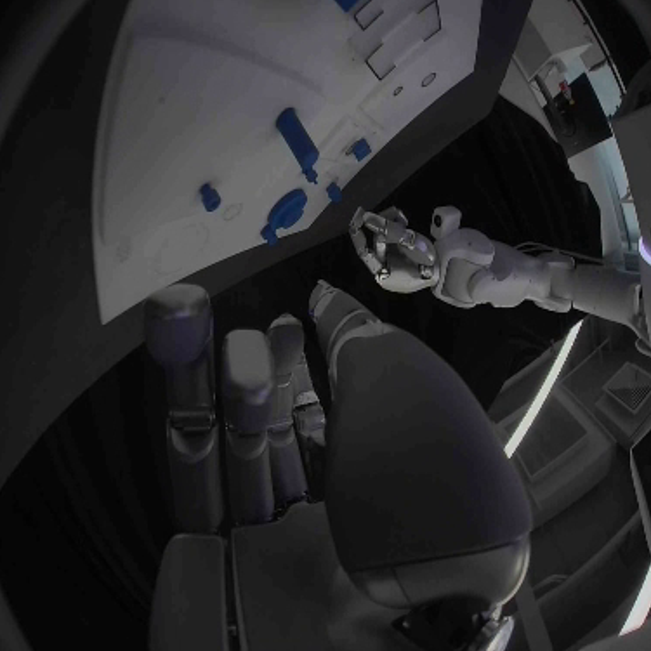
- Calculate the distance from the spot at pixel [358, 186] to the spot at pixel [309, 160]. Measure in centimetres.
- Estimated: 37.5 centimeters.
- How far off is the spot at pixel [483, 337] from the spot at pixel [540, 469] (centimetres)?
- Close to 165.1 centimeters.
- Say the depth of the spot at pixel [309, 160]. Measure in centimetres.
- Close to 15.5 centimeters.
